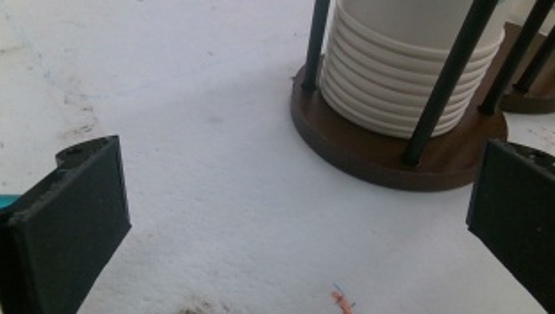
Prompt: At what distance from the camera does the stacked cups at (418, 34) appear?
[A] 15 cm [B] 29 cm [C] 21 cm
Response: A

Prompt: How far away does the spot at pixel (206, 82) sit from the point where this was shot?
[A] 66 cm [B] 22 cm [C] 13 cm [D] 38 cm
Response: B

Prompt: the depth at the spot at pixel (357, 2)?
[A] 16 cm [B] 9 cm [C] 5 cm [D] 30 cm
Response: A

Prompt: Give the depth of the spot at pixel (113, 145) relative to the camera.
[A] 9 cm [B] 2 cm [C] 18 cm [D] 4 cm
Response: A

Prompt: What is the depth value of the spot at pixel (472, 293)?
[A] 14 cm [B] 8 cm
Response: A

